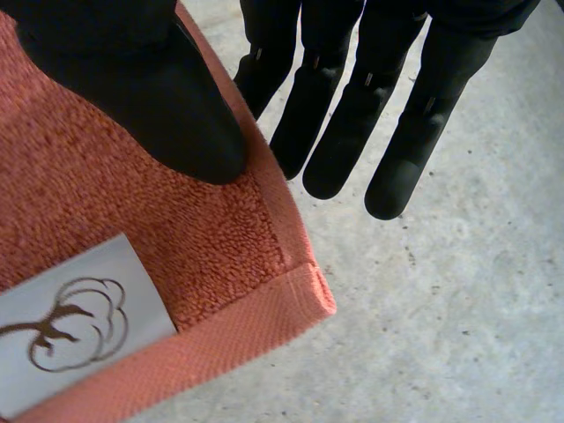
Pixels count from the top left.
farther target (point [515, 335], point [358, 360]): point [515, 335]
farther target (point [467, 148], point [173, 405]): point [467, 148]
point [321, 352] depth value (centimetres): 54
distance from camera to point [387, 247] (centimetres): 62
depth reading for point [445, 159] (centimetres): 72
